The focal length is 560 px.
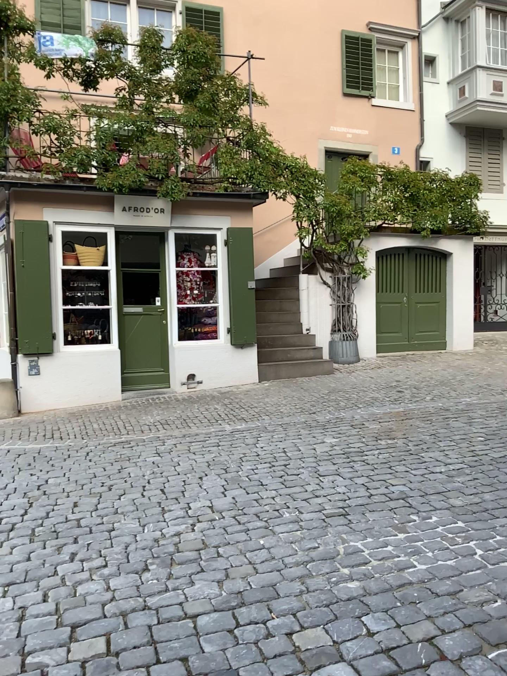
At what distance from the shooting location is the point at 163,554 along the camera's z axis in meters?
3.00

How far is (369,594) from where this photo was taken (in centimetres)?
254

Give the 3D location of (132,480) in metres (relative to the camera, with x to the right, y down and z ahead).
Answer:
(-0.93, 1.09, 4.24)

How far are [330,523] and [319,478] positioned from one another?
818mm

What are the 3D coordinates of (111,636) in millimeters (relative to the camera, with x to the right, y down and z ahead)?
(-594, 1243, 2320)

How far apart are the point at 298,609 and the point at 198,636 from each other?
45cm

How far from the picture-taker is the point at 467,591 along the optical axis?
2.53 m

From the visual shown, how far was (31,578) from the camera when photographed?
2.81m

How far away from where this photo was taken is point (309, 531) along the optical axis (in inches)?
127

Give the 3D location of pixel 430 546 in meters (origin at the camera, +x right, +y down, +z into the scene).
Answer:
(0.93, 1.12, 2.97)

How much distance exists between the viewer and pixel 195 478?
425cm

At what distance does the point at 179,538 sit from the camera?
10.5ft

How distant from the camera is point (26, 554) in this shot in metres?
3.08

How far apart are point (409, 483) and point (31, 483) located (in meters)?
2.80

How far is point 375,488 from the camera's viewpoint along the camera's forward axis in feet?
12.7
